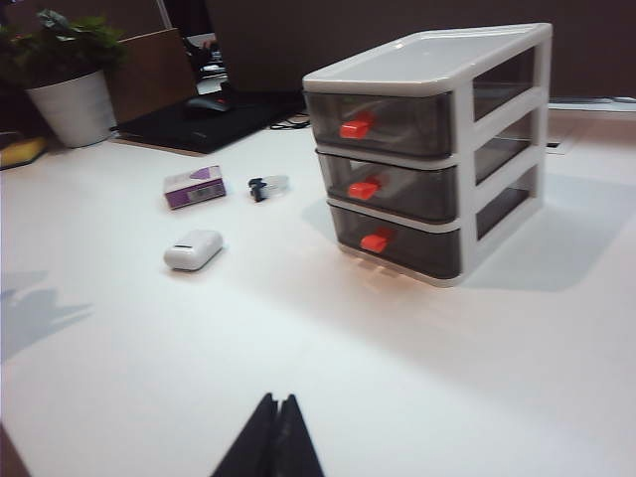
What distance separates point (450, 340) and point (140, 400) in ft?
0.698

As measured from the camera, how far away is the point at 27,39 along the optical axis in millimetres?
881

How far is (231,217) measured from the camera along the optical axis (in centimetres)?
53.4

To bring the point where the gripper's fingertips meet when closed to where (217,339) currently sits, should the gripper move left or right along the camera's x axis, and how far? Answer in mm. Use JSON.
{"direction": "left", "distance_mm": 73}

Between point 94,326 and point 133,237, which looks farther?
point 133,237

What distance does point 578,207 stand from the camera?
16.30 inches

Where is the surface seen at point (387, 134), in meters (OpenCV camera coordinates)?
(0.044, -0.071, 0.313)

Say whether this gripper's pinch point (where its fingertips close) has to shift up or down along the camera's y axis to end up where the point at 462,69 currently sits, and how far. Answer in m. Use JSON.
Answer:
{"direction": "up", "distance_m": 0.141}

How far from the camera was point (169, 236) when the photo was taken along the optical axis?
51.8 cm

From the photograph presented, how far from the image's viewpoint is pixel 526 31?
0.333 metres

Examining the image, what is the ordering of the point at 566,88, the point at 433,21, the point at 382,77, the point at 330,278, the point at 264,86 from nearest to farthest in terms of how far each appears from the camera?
the point at 382,77 < the point at 330,278 < the point at 566,88 < the point at 433,21 < the point at 264,86

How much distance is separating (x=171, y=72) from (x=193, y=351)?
95.9 centimetres

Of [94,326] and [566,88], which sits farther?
[566,88]

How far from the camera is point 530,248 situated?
37.4 cm

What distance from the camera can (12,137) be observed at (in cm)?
101.3

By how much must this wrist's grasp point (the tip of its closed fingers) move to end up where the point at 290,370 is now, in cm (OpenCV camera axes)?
(-1.3, 5.3, 21.0)

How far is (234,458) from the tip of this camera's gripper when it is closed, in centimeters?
1.7

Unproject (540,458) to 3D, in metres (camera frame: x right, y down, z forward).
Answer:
(0.106, 0.109, 0.223)

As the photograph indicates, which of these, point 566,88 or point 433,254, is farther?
point 566,88

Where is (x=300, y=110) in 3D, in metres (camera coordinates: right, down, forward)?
(-0.046, -0.250, 0.895)

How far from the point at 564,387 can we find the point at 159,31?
3.733ft

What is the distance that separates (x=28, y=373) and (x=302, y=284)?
0.225 metres

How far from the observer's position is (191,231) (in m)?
0.521

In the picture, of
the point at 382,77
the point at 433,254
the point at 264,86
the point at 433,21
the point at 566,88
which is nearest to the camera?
the point at 382,77

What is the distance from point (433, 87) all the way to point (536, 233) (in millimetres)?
188

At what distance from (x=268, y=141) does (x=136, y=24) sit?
0.662 m

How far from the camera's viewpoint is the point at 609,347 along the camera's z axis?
0.899 feet
